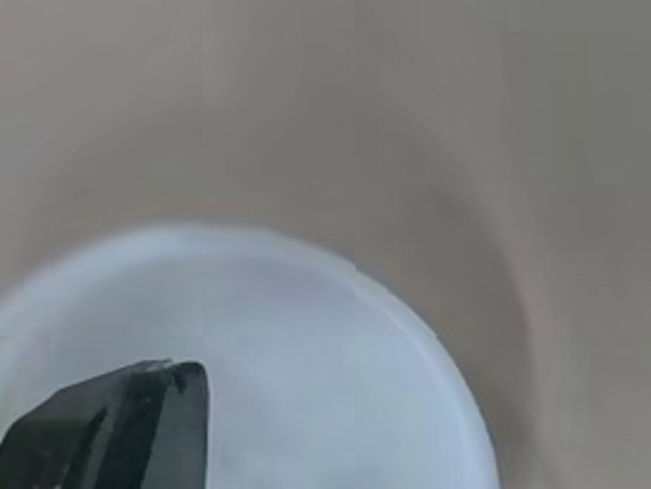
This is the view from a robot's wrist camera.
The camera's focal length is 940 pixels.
Q: Find the distance between the point at 268,390 and the camera.
A: 12.7 cm.
Q: Find the distance between the point at 563,478 and the camera.
A: 13.0 cm.
Q: Find the distance between the point at 506,180 and the camera.
A: 13.9 cm.
Q: Find the distance between the point at 172,17 and the camera.
A: 14.1 cm.
Q: Find the distance between the point at 129,463 and the camera.
A: 7.3 cm.
Q: Find the distance between the point at 325,182 and the camera.
A: 13.8 cm.
Q: Measure the straight-line distance from the point at 399,108 to the point at 129,463.
A: 8.1 cm.
Q: What depth would a depth sensor at the camera report for the point at 399,108?
A: 14.0 cm.
